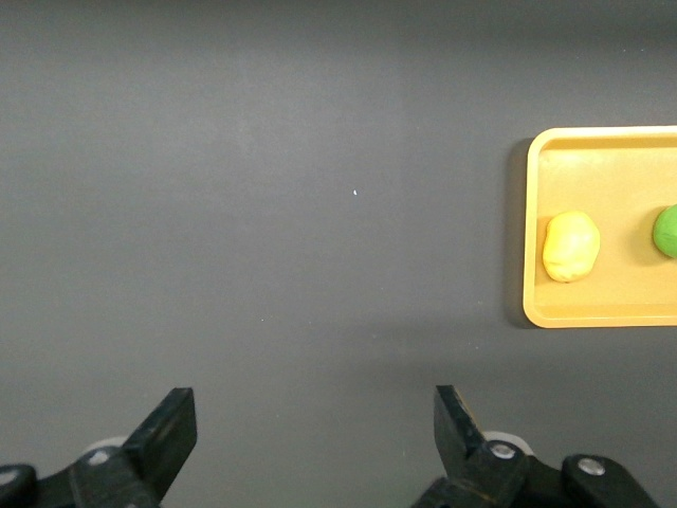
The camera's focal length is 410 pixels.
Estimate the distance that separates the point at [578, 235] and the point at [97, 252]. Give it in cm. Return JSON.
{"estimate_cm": 64.7}
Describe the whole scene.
A yellow tray sits on a plain grey surface at the right side of the view, holding a lumpy yellow item and a round green item that is cut off by the edge of the photo. Two black gripper fingers reach in from the bottom. The rest of the surface is mostly bare, with a few tiny specks.
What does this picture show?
It shows a robot gripper over a grey surface with a yellow tray holding one yellow and one green item that look like fruit.
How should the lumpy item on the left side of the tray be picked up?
Gently, gripping it by its sides.
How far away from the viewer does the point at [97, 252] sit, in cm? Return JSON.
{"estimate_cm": 57.0}
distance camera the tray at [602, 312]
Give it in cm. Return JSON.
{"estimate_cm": 56.2}
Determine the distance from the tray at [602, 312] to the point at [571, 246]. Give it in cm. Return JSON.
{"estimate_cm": 11.8}
